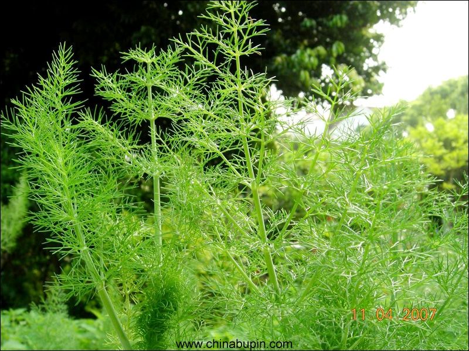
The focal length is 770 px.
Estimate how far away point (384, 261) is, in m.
0.65
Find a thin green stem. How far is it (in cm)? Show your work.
Pixel: (252, 177)
Edges: (231, 13), (275, 292)
Size in the image = √((275 - 231)² + (292 - 13)²) = 282 px
True size ≈ 25.0 cm
Distance from the camera = focal length · true size / size in the image = 770 · 25.0 / 282 = 68.3 cm
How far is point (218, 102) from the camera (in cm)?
72.8
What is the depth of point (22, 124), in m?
0.72
